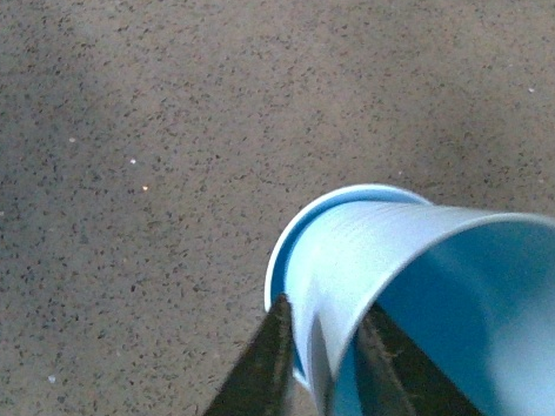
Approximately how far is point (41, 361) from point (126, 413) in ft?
0.15

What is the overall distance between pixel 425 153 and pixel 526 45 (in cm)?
11.7

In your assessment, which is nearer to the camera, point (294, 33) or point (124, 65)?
point (124, 65)

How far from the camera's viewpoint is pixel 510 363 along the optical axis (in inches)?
5.04

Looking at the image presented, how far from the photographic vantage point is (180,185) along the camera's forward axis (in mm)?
244

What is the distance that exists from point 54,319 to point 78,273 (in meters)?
0.02

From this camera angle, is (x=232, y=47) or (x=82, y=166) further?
(x=232, y=47)

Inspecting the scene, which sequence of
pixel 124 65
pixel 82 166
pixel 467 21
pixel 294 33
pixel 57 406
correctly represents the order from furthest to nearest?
pixel 467 21, pixel 294 33, pixel 124 65, pixel 82 166, pixel 57 406

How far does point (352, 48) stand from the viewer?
0.936 feet

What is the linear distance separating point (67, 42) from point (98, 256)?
12.4 cm

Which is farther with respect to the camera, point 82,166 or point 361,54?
point 361,54

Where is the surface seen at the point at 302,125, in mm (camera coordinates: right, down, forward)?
(14, -47, 265)

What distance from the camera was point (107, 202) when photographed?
0.24 metres

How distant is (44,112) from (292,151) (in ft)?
0.44

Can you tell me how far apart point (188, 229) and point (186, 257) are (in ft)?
0.05

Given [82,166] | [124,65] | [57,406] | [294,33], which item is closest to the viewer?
[57,406]

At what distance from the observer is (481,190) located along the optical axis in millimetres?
267

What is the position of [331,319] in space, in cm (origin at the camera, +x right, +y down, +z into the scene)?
(1.1, 2.3, 9.8)

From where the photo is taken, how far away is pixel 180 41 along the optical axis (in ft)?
0.89

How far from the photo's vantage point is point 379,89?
279 millimetres

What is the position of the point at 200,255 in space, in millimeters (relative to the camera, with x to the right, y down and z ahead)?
(-38, 24, 235)

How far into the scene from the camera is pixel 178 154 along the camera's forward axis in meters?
0.25

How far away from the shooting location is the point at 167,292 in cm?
22.7
